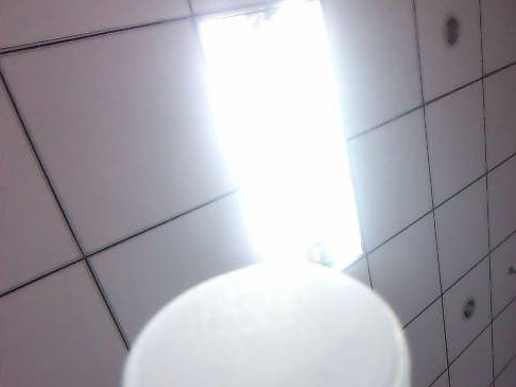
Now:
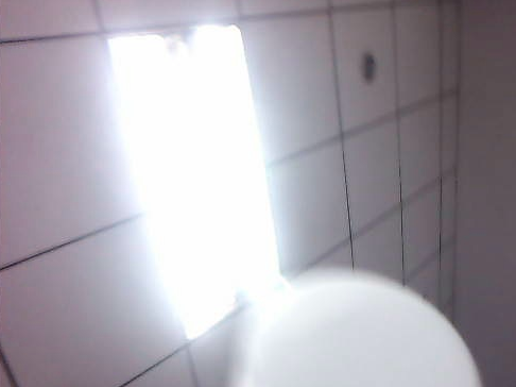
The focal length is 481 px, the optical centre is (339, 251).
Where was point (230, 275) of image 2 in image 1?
[316, 249]
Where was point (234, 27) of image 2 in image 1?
[316, 1]
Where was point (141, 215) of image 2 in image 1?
[233, 191]
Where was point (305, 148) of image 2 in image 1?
[386, 119]
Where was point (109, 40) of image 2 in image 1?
[199, 24]
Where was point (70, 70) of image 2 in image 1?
[165, 56]
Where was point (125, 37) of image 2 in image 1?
[213, 20]
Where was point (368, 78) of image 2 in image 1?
[452, 41]
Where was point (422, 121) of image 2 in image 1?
[509, 83]
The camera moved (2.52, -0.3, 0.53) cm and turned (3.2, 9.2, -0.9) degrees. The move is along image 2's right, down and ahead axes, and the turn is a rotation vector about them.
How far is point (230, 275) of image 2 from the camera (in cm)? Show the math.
In image 1: (316, 249)
Lens distortion: small
Corrected for the turn = (316, 249) rotated by (-3.2, -9.2, 0.9) degrees = (237, 275)
Parallax in x = 237 - 230 = 7 px, too small to triangulate
Estimated depth ≈ 216.4 cm
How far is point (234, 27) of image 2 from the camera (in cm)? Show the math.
In image 1: (316, 1)
Lens distortion: small
Corrected for the turn = (316, 1) rotated by (-3.2, -9.2, 0.9) degrees = (243, 29)
Parallax in x = 243 - 234 = 9 px, too small to triangulate
Estimated depth ≈ 197.1 cm
